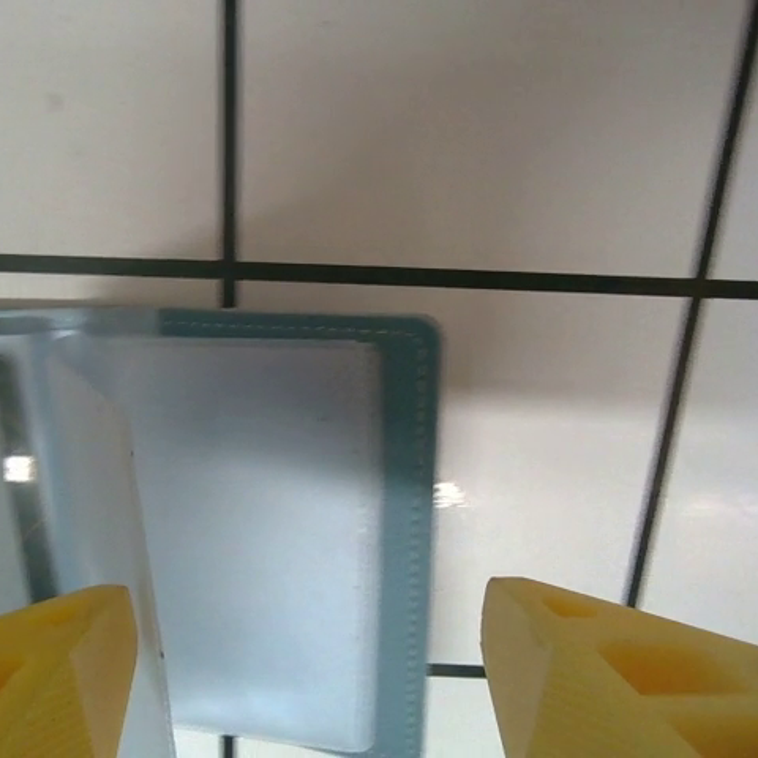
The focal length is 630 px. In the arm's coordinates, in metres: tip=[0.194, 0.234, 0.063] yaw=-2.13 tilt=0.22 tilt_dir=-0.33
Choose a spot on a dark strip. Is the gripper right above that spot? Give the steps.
Dark strip: at (730, 150)
Spot straight below the gripper: (316, 477)
Error right in the image ~ 0.083 m
Error up in the image ~ 0.069 m
Image right, in the arm's axes = (cos(yaw), sin(yaw)) = (cos(-2.13), sin(-2.13)) = (-0.531, -0.848)
Image up, in the arm's axes = (-sin(yaw), cos(yaw)) = (0.848, -0.531)
Move = error right * image right + error up * image up = 0.083 * (-0.531, -0.848) + 0.069 * (0.848, -0.531) = (0.014, -0.107) m
Goal = tip + move = (0.194, 0.234) + (0.014, -0.107) = (0.208, 0.127) m
Distance to move = sqrt(0.014**2 + (-0.107)**2) = 0.108 m
Lined up (within 0.02 m)? 0.108 >= 0.02, so no
